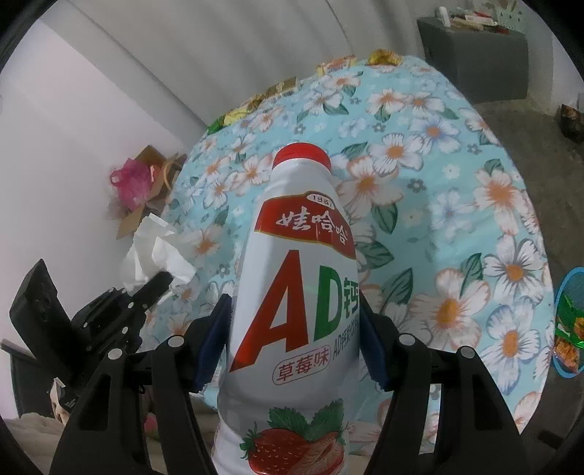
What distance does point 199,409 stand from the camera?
17.1cm

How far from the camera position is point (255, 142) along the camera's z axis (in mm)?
333

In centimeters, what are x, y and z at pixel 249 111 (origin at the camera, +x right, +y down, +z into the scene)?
(-8.3, -26.3, 40.0)

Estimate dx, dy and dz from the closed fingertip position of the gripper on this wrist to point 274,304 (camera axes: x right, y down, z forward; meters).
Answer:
(-0.007, -0.013, -0.048)

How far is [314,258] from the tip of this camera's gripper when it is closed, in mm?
49

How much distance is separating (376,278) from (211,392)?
0.600ft

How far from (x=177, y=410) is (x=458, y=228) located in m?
0.202

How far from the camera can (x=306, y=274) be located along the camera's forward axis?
0.286 feet

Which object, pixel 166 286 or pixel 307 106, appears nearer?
pixel 166 286

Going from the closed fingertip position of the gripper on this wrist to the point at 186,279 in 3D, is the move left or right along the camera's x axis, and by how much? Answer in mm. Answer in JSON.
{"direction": "left", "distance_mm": 98}

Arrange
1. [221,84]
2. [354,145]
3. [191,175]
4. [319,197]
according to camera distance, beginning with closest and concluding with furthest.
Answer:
[319,197] < [354,145] < [191,175] < [221,84]

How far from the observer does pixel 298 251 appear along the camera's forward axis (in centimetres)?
9.1

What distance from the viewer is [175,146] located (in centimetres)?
108.9

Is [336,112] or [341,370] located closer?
[341,370]

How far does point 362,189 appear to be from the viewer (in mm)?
201

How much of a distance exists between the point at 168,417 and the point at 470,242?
20.3cm

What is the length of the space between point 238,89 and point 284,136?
0.936 metres

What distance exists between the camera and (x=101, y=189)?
0.894 m

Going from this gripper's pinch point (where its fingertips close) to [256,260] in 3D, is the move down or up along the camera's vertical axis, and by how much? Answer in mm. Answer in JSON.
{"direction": "up", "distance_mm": 29}

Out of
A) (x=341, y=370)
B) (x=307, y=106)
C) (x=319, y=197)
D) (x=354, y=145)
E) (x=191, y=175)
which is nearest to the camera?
(x=341, y=370)

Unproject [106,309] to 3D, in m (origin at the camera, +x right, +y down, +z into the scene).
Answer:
(-0.162, 0.060, 0.142)

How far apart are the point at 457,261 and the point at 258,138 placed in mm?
322

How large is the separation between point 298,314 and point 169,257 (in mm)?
160

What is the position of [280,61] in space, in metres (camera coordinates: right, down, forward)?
(-0.049, -0.861, 0.833)

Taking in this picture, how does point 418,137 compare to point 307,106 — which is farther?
point 307,106

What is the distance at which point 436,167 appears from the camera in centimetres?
17.3

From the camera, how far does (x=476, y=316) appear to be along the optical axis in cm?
11.3
